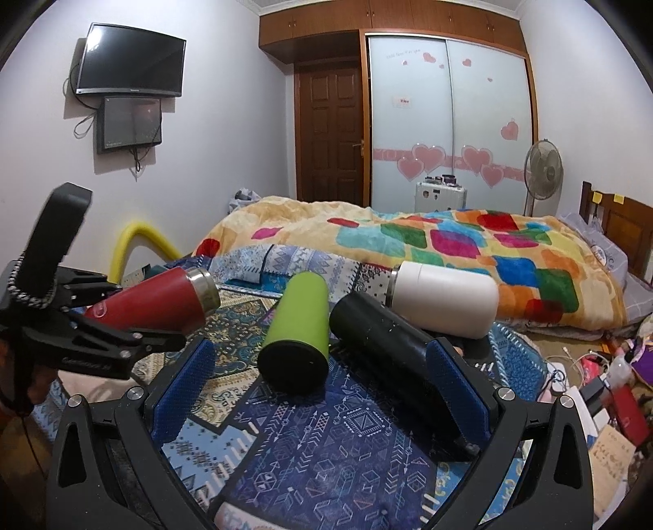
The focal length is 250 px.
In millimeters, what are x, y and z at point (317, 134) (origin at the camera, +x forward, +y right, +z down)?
(2512, -22, -1508)

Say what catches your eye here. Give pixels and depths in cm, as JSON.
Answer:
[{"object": "patterned cloth", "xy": [367, 440], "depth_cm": 16.8}]

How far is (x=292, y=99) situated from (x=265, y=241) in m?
2.575

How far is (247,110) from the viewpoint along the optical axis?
1830 millimetres

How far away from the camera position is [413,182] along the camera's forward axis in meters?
1.879

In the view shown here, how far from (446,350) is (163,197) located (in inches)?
61.85

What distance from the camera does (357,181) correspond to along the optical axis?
257.8cm

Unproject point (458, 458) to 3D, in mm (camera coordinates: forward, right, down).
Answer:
(136, 111, 150)

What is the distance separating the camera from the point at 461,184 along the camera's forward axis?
5.662 feet

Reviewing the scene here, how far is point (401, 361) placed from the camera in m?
0.187

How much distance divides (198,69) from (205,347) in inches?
76.31

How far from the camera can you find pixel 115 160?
0.862 meters

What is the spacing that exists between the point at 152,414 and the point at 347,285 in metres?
0.515

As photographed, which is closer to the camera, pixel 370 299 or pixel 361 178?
pixel 370 299

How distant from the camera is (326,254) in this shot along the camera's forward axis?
580 millimetres

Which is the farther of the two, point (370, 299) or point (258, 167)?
point (258, 167)

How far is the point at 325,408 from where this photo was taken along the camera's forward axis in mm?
201

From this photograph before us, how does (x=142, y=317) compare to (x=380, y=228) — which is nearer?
(x=142, y=317)
